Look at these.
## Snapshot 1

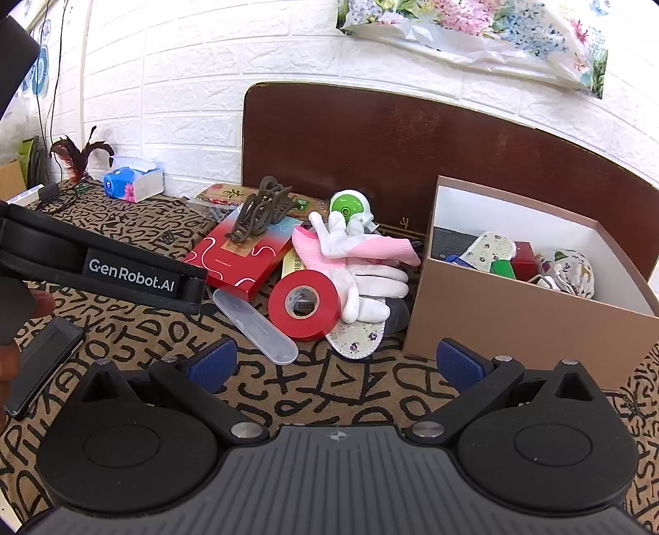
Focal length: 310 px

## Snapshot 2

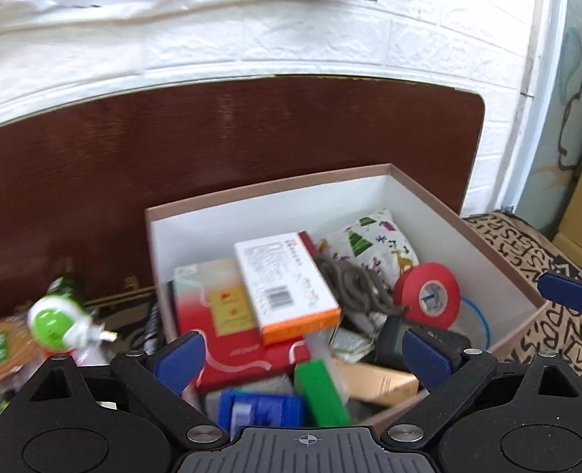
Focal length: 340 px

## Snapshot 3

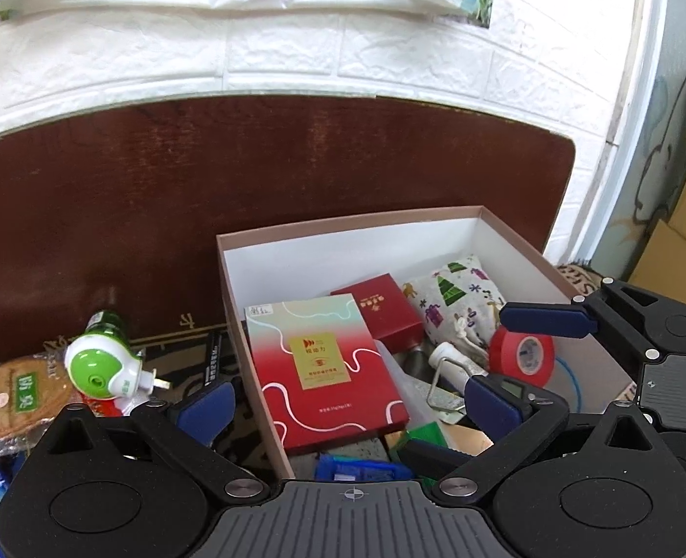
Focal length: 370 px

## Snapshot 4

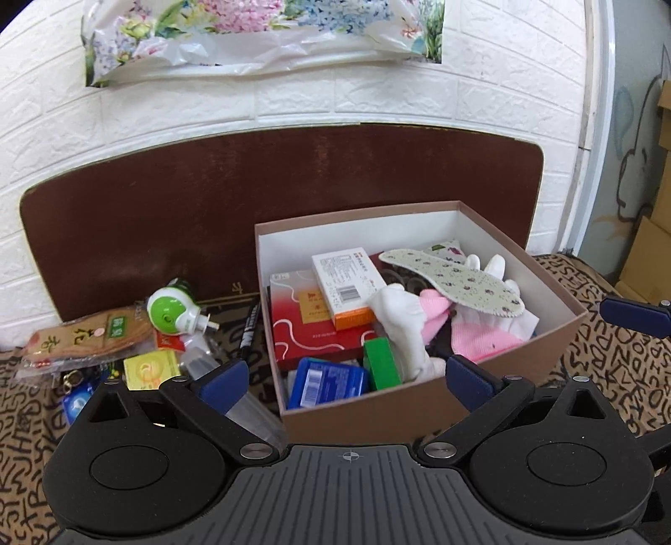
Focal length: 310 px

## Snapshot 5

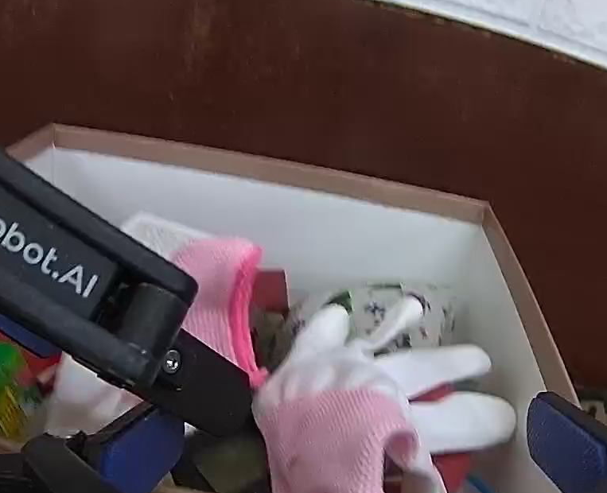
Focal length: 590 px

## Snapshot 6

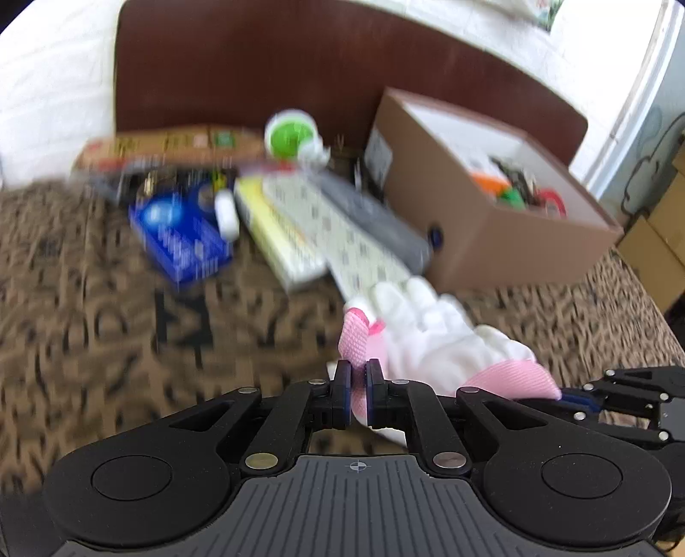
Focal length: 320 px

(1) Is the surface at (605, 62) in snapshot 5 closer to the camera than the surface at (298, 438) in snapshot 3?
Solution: no
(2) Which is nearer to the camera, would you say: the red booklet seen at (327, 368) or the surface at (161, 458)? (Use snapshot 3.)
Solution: the surface at (161, 458)
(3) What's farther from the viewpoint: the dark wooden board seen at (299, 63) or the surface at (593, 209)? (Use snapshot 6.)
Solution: the surface at (593, 209)
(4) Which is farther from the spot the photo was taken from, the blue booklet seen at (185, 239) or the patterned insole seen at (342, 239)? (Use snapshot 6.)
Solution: the patterned insole
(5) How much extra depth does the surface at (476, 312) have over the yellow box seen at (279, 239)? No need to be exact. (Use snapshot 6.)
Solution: 48mm
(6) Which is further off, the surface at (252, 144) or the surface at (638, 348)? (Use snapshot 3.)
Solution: the surface at (252, 144)
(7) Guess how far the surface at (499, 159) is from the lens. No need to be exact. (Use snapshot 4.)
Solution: 443mm
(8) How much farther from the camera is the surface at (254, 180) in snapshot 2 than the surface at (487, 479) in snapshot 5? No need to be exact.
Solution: 130mm
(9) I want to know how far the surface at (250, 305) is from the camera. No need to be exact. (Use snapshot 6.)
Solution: 242mm
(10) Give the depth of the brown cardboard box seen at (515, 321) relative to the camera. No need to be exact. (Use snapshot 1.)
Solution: 247mm
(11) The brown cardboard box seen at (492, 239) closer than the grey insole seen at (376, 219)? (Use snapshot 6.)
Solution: yes
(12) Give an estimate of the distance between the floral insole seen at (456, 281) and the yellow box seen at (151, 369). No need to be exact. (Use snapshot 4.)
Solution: 354mm
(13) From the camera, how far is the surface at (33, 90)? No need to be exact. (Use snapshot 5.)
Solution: 388mm
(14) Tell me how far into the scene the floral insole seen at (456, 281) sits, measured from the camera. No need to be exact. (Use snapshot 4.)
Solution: 327mm
